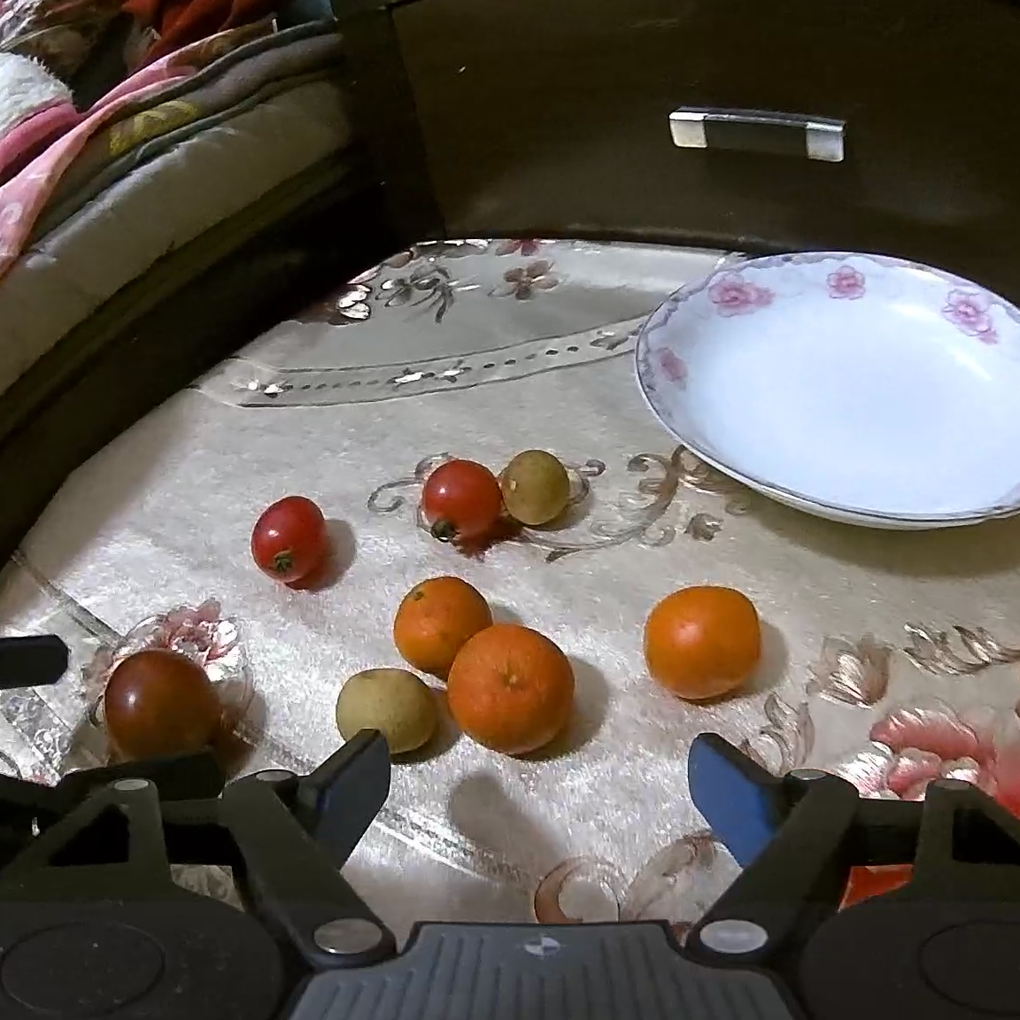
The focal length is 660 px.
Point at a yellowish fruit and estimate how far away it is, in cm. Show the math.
Position in the image: (392, 701)
Endpoints: (339, 693), (437, 724)
Size in the image = √((437 − 339)² + (724 − 693)²) = 103 px
Physical size ≈ 3.0 cm
Distance from the camera = focal length × physical size / size in the image = 660 × 3.0 / 103 = 19.2 cm
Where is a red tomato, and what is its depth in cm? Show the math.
Position in the image: (289, 537)
Endpoints: (261, 569), (320, 510)
Size in the image = √((320 − 261)² + (569 − 510)²) = 83 px
Physical size ≈ 3.1 cm
Distance from the camera = focal length × physical size / size in the image = 660 × 3.1 / 83 = 24.7 cm
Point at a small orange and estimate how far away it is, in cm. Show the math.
Position in the image: (702, 633)
Endpoints: (644, 643), (761, 643)
Size in the image = 761 − 644 = 117 px
Physical size ≈ 3.2 cm
Distance from the camera = focal length × physical size / size in the image = 660 × 3.2 / 117 = 18.1 cm
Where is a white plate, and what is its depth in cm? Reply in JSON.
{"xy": [864, 390], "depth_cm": 23.9}
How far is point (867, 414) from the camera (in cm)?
23.1
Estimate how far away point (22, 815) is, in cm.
10.4
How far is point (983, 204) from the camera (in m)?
0.23
